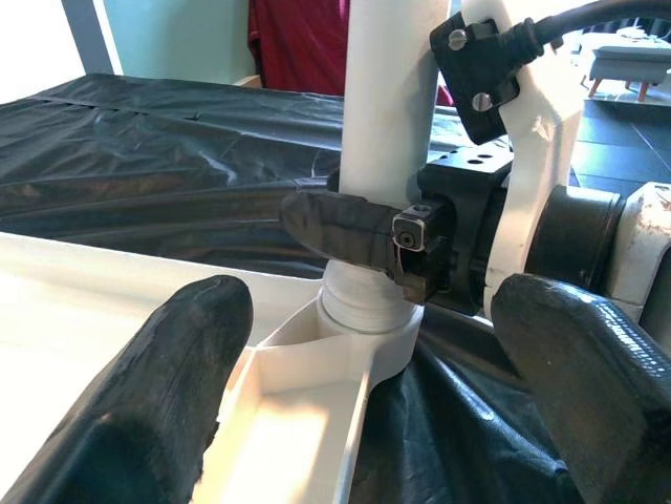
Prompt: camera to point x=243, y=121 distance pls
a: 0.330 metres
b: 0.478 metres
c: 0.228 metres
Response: b

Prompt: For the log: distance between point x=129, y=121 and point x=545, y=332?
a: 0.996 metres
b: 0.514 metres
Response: b

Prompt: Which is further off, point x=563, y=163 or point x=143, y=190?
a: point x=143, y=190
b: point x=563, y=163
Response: a

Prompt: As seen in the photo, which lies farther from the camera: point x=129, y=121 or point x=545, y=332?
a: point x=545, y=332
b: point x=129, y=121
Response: b

